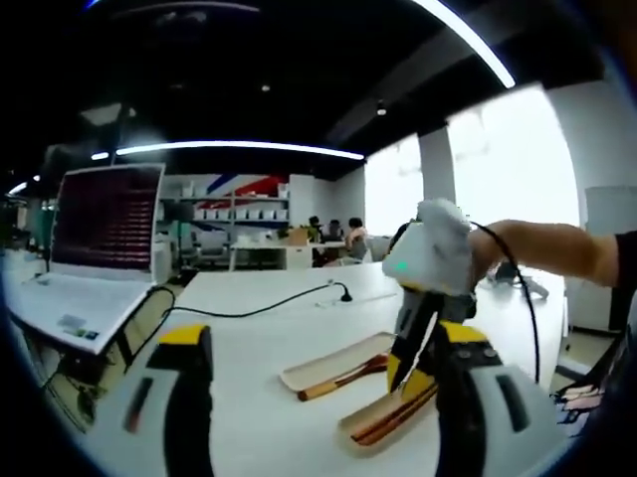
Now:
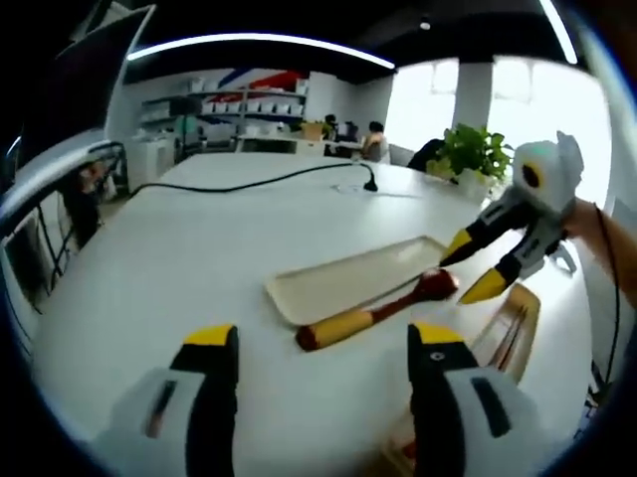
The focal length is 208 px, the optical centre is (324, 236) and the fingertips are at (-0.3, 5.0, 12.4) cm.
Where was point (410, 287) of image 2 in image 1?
[363, 366]
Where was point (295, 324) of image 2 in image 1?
[296, 390]
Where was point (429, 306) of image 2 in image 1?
[375, 375]
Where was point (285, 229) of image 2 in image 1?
[286, 343]
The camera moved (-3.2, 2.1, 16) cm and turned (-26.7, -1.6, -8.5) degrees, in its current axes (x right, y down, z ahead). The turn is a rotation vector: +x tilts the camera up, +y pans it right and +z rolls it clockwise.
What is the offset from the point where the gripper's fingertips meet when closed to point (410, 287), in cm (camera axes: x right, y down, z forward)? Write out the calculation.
Match in image 1: (363, 366)
Lens distortion: noticeable, but triangulation still works here
With the camera's turn undone = (363, 366) rotated by (26.7, 1.6, 8.5) degrees = (352, 260)
Shift in x = 352 − 410 = -58 px
Pixels from centre = 352 − 324 = 28 px
Depth = (focal length × move right − pixels from centre × move ahead) / shift = (208 × (-3.2) − 28 × 16) / (-58) = (-665.6 − 448) / (-58) = -1113.6 / (-58) = 19.2 cm
Right of the camera ≈ 8.6 cm
Down from the camera ≈ 5.2 cm
Offset = (right, down, depth) − fingertips = (8.6, 5.2, 19.2) − (-0.3, 5.0, 12.4) = (8.9, 0.2, 6.8) cm
Between the fingers? no
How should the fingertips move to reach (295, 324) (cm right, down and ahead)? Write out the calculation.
Match in image 1: (296, 390)
Lens distortion: too large to triangulate
Depth by eye ≈ 13.0 cm
Right of the camera ≈ -2.0 cm
Down from the camera ≈ 5.9 cm
Offset = (right, down, depth) − fingertips = (-2.0, 5.9, 13.0) − (-0.3, 5.0, 12.4) = (-1.7, 0.9, 0.6) cm
Between the fingers? maybe
